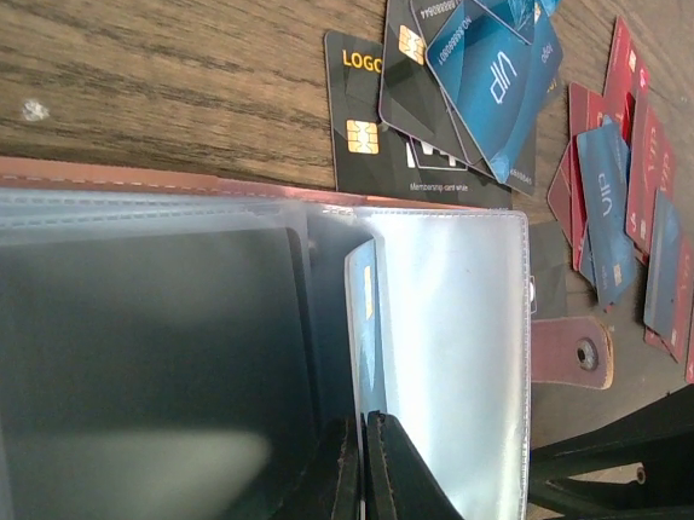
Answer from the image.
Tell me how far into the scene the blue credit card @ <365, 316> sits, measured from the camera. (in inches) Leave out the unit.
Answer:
4.4
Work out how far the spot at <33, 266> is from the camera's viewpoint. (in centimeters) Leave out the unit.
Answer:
7.6
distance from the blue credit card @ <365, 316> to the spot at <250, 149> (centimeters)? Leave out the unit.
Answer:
4.6
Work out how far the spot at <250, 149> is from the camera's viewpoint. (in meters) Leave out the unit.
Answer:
0.107
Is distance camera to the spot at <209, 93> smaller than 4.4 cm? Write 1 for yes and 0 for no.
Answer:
0
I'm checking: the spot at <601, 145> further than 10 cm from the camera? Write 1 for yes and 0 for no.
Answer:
1
